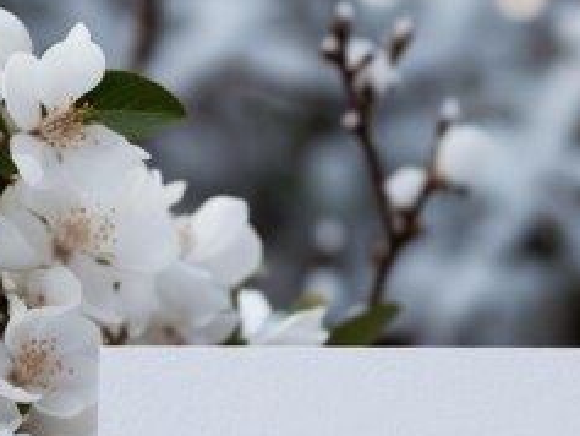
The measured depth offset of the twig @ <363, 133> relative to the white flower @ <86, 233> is 148 mm.
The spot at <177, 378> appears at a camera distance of 422 mm.
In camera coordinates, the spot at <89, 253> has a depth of 440 mm.
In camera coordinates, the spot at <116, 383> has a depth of 421 mm.
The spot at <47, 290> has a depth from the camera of 436 mm.
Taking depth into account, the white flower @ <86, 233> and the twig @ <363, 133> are 159 mm apart.
